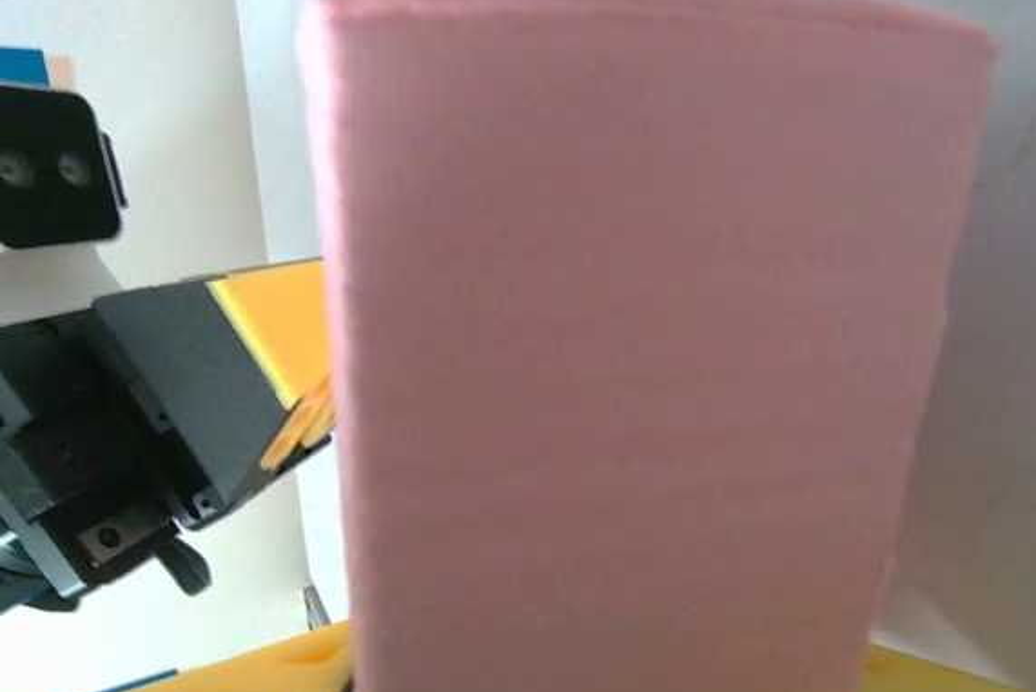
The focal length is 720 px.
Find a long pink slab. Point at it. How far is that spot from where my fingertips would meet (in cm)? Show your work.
Where the fingertips would meet: pixel (587, 653), depth ≈ 9.4 cm
Long pink slab: pixel (639, 233), depth ≈ 5.0 cm
Forward = object depth - fingertip depth = 5.0 - 9.4 = -4.4 cm
Right of the fingertips ≈ 0.3 cm
Down from the fingertips ≈ -4.5 cm
Total distance = sqrt(forward^2 + right^2 + down^2) = sqrt((-4.4)^2 + 0.3^2 + (-4.5)^2) = 6.3 cm
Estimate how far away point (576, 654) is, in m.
0.06
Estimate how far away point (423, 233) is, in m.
0.05
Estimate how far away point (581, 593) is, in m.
0.06
